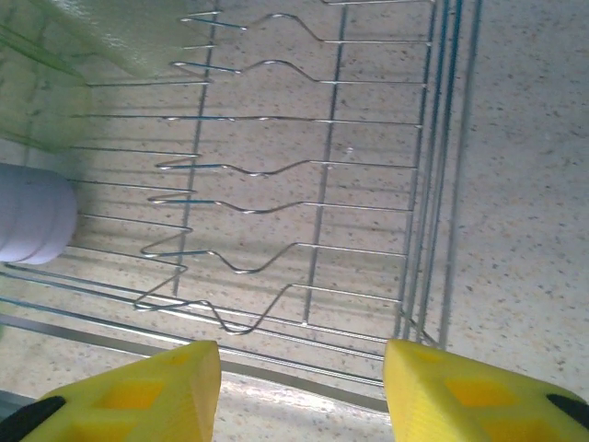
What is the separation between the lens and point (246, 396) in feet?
0.955

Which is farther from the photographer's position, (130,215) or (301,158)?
(130,215)

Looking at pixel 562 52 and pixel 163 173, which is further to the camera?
pixel 163 173

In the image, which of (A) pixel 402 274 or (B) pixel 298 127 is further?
(B) pixel 298 127

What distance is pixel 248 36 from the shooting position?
31.5 cm

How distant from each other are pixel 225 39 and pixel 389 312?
273 mm

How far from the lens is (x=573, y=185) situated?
0.240m

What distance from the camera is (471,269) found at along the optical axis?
25.3 centimetres

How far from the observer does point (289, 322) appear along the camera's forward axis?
286mm

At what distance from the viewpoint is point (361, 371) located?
0.880 feet

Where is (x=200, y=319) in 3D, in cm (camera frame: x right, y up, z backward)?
(-8.2, -8.2, -30.8)

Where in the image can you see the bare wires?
(321, 164)

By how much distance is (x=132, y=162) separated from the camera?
34.0 centimetres

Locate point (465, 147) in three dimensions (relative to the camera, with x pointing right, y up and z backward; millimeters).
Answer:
(123, 56, -260)

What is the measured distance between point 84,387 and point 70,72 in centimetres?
40.4

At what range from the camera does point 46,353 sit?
35.1 cm

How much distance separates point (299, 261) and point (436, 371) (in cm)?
21.8

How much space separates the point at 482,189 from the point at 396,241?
71mm
